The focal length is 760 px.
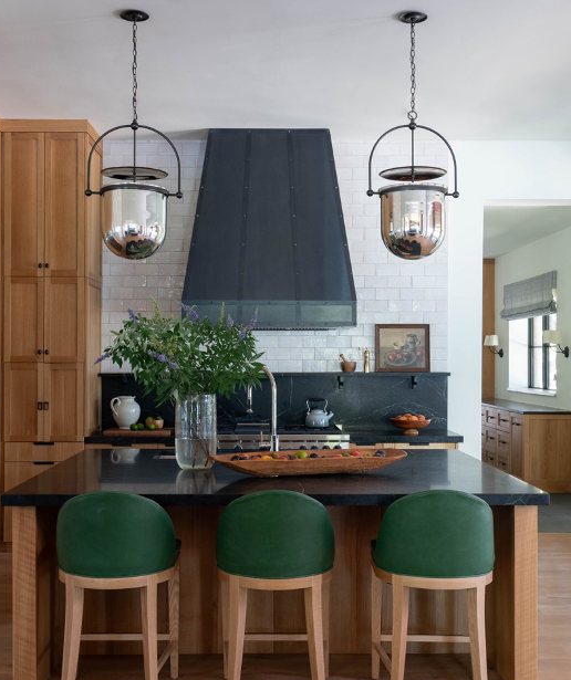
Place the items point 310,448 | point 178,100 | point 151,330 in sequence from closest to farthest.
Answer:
point 151,330 < point 310,448 < point 178,100

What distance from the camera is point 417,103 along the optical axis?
5198mm

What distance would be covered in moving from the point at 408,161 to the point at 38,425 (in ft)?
11.3

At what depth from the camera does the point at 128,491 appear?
2.96 meters

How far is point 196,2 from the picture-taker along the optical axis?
3.62m

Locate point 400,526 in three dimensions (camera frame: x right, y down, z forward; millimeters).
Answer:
(426, 698, 2860)

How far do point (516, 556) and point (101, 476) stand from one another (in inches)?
69.8

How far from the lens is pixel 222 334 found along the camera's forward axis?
3.34 m

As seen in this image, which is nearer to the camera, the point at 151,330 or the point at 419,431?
the point at 151,330

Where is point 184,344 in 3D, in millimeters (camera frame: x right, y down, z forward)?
(-444, 20, 3329)

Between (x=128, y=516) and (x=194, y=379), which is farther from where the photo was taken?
(x=194, y=379)

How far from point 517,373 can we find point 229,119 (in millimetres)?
6721

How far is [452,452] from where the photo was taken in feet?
13.5

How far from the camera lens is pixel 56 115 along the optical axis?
211 inches

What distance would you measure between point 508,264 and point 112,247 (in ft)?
28.5

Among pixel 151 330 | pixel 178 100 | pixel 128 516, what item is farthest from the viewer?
pixel 178 100

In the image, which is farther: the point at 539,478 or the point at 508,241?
the point at 508,241

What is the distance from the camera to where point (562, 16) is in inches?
151

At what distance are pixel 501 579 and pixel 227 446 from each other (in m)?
1.97

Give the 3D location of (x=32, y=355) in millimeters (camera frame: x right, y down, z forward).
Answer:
(-1824, 112, 5434)

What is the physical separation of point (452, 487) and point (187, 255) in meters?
3.45

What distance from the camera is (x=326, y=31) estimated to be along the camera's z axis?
3986mm

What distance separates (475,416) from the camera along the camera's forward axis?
20.2 ft
